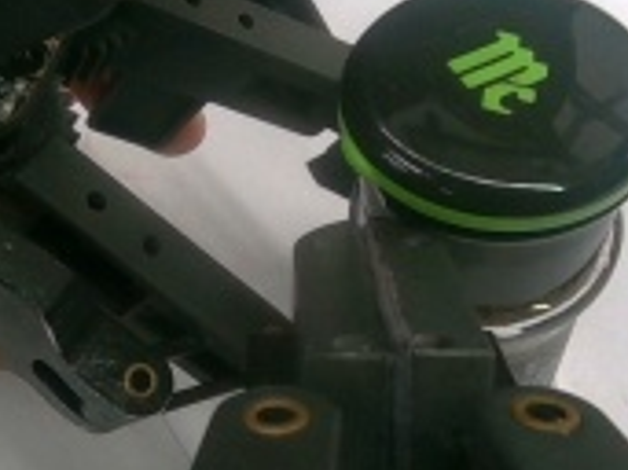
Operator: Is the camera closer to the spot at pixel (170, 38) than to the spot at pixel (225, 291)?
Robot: no
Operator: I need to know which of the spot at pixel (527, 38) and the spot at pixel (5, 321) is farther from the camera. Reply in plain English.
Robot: Between the spot at pixel (527, 38) and the spot at pixel (5, 321), the greater distance from the camera belongs to the spot at pixel (527, 38).
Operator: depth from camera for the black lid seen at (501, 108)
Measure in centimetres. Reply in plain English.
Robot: In camera coordinates, the black lid seen at (501, 108) has a depth of 10.0 cm.
